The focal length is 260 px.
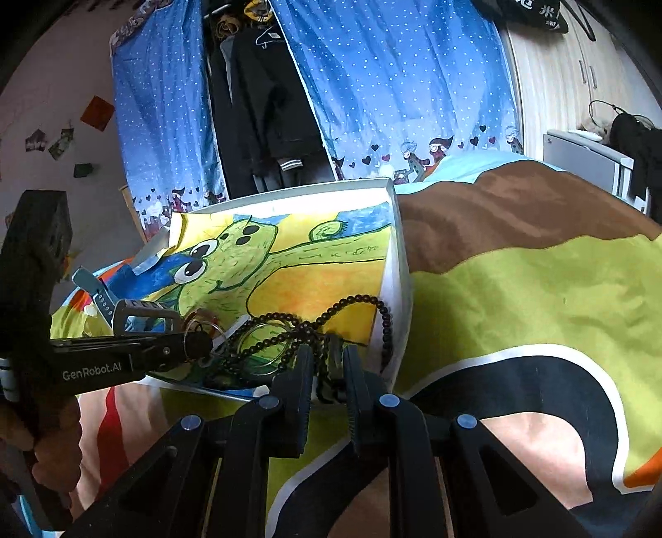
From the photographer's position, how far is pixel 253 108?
0.684 m

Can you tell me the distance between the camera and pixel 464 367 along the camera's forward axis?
139 mm

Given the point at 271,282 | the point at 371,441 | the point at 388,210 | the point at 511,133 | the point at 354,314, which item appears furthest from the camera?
the point at 511,133

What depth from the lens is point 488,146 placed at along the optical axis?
1.795ft

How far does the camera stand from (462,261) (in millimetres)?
184

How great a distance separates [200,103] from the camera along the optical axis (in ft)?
2.133

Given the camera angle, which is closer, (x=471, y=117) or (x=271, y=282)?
(x=271, y=282)

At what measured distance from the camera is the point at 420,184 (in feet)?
1.031

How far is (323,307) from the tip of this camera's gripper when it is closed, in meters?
0.067

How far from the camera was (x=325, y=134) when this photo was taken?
2.262 ft

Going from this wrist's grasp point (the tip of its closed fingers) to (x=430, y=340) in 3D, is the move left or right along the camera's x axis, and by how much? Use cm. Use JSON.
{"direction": "right", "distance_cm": 6.8}

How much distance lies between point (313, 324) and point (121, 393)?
0.221 meters

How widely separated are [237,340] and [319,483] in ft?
0.396

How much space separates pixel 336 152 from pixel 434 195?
554mm

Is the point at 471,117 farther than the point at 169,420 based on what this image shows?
Yes

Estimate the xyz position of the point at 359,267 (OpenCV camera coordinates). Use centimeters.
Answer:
(2.8, -1.8, 21.8)

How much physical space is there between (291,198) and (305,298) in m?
0.159

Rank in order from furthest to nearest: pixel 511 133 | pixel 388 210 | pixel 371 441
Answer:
pixel 511 133
pixel 388 210
pixel 371 441

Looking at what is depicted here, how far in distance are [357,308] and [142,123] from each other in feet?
4.278

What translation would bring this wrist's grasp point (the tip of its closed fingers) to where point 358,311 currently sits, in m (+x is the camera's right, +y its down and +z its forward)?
(0.022, -0.020, 0.053)

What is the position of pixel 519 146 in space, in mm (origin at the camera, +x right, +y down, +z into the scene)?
(590, -433, 515)

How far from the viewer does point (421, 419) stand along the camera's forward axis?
65 mm

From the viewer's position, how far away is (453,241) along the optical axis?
202mm

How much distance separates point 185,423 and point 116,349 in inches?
2.41

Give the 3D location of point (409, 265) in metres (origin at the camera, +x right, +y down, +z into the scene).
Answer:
(0.071, -0.020, 0.209)

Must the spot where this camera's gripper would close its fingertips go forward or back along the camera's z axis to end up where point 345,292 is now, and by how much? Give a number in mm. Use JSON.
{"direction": "forward", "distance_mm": 71}

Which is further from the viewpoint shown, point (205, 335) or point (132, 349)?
point (205, 335)
